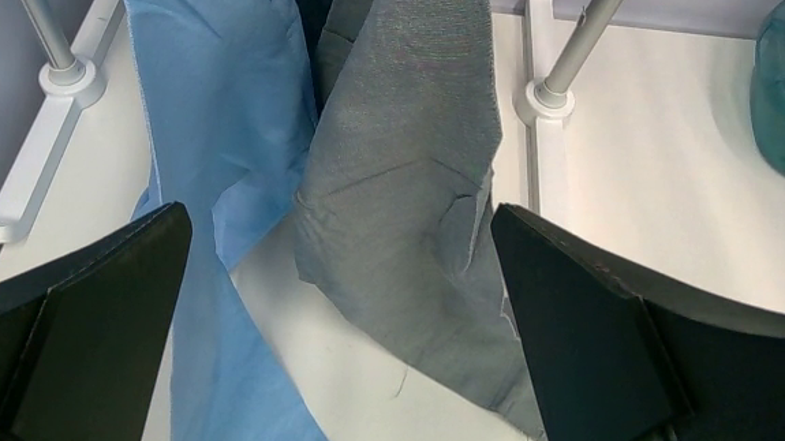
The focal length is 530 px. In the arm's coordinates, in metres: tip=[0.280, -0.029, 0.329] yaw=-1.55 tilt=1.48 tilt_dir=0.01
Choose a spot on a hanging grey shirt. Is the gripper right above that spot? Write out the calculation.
Hanging grey shirt: at (404, 161)
Where the gripper would land: (316, 414)
Offset right in the picture ≈ 0.034 m
Offset up in the picture ≈ 0.073 m
Picture right, in the arm's axes = (cos(yaw), sin(yaw)) = (cos(-1.55), sin(-1.55)) = (0.021, -1.000)
Picture up, in the arm's axes = (-sin(yaw), cos(yaw)) = (1.000, 0.021)
Move = offset right × picture right + offset up × picture up = 0.034 × (0.021, -1.000) + 0.073 × (1.000, 0.021) = (0.074, -0.032) m
Goal = tip + move = (0.280, -0.029) + (0.074, -0.032) = (0.354, -0.061) m
Length of the move = √(0.074² + (-0.032)²) = 0.081 m
Lined up (within 0.02 m)? 0.081 ≥ 0.02, so no
